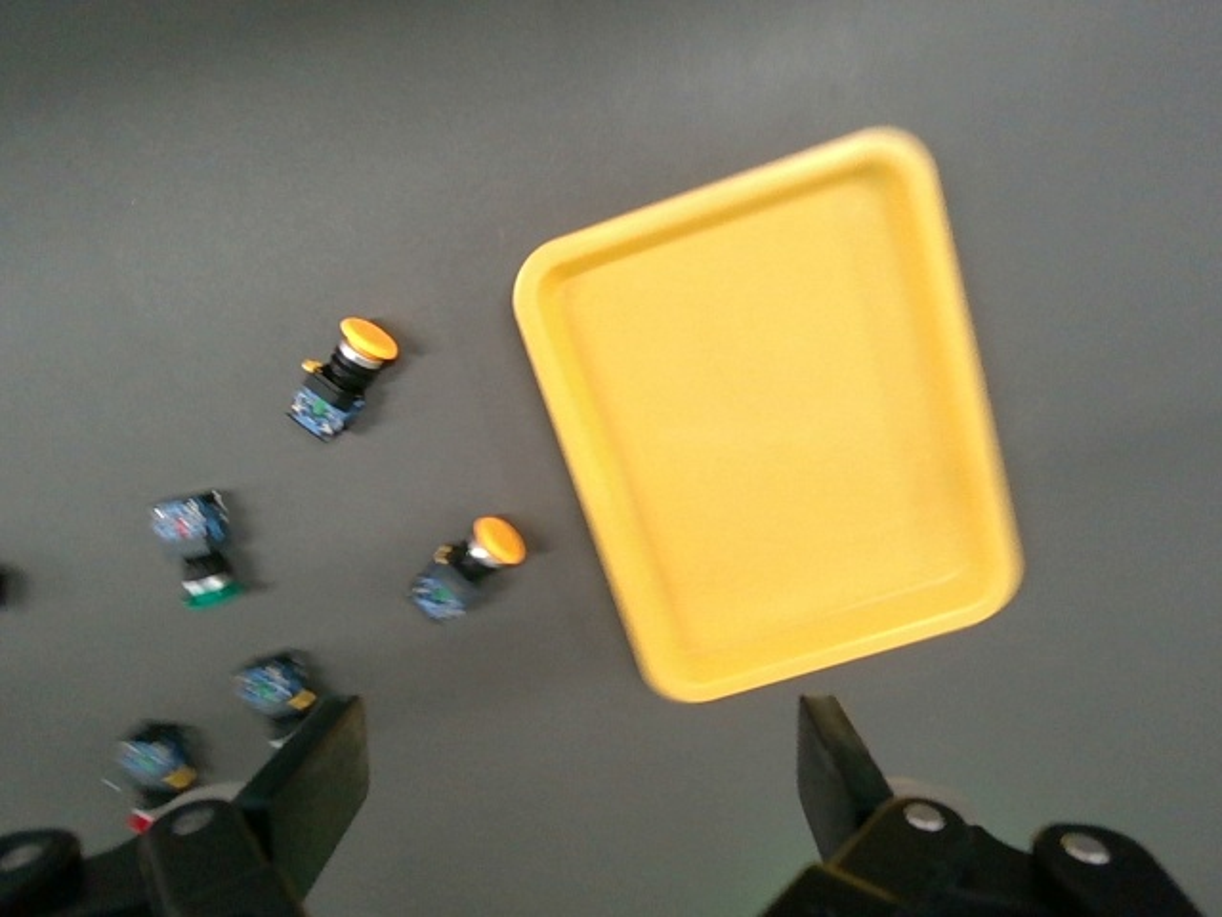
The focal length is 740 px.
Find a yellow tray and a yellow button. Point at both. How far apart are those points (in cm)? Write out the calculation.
Yellow tray: pixel (753, 348), depth ≈ 49.3 cm
Yellow button: pixel (367, 339), depth ≈ 47.3 cm
Offset in the image plane ≈ 25.1 cm
Depth offset = 49.3 − 47.3 = 2.0 cm
Distance = √(offset in the image plane² + depth offset²) = √(25.1² + 2.0²) = 25.2 cm
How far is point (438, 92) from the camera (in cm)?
45.8
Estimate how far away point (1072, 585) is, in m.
0.534
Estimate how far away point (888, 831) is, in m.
0.101
